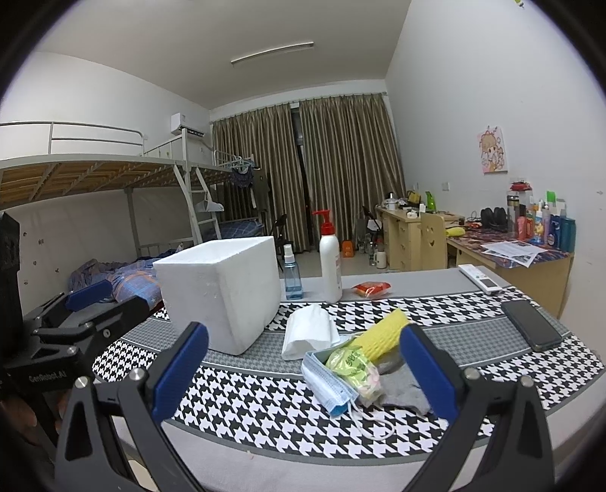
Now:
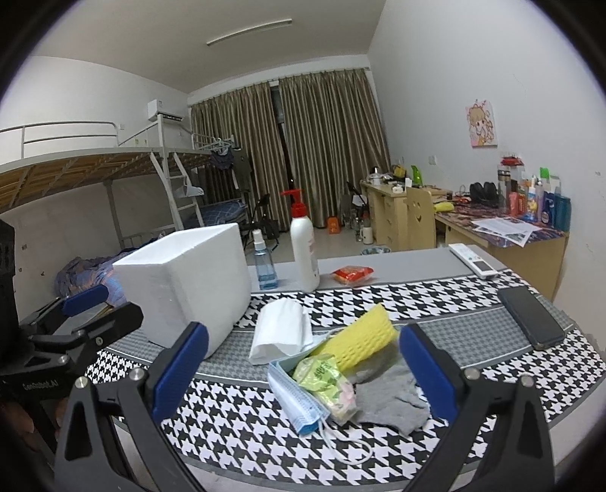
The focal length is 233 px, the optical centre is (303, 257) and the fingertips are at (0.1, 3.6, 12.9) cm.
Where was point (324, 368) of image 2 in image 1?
[354, 356]
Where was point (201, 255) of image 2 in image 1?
[245, 260]
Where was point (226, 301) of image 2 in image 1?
[261, 304]
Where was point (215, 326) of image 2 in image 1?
[250, 326]
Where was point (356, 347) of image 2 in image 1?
[380, 342]
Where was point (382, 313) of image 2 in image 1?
[401, 315]
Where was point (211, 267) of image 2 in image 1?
[252, 272]
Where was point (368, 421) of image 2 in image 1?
[390, 403]
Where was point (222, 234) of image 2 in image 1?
[262, 244]
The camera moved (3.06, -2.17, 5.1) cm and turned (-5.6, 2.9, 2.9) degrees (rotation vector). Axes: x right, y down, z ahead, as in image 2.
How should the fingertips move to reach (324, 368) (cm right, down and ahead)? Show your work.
Same point in image 1: (354, 356)
Lens distortion: small
Without the rotation = (354, 356) rotated by (5.6, -2.9, -2.9) degrees = (344, 327)
Parallax in y = 327 − 368 = -41 px
Pixels from centre = 327 − 257 = 70 px
Depth = (focal length × move down − pixels from centre × move ahead) / parallax = (233 × (-2.17) − 70 × 5.1) / (-41) = (-505.61 − 357) / (-41) = -862.61 / (-41) = 21.0 cm
Right of the camera ≈ 2.1 cm
Down from the camera ≈ 10.8 cm
From the fingertips = (right, down, depth) − fingertips = (2.1, 10.8, 21.0) − (0.1, 3.6, 12.9) = (2.0, 7.2, 8.1) cm
Between the fingers? no
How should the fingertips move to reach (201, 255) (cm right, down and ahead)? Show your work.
Same point in image 1: (245, 260)
Lens distortion: too large to triangulate
Depth ≈ 29.6 cm
Right of the camera ≈ -13.8 cm
Down from the camera ≈ -0.3 cm
From the fingertips = (right, down, depth) − fingertips = (-13.8, -0.3, 29.6) − (0.1, 3.6, 12.9) = (-13.9, -3.9, 16.7) cm
Between the fingers? no
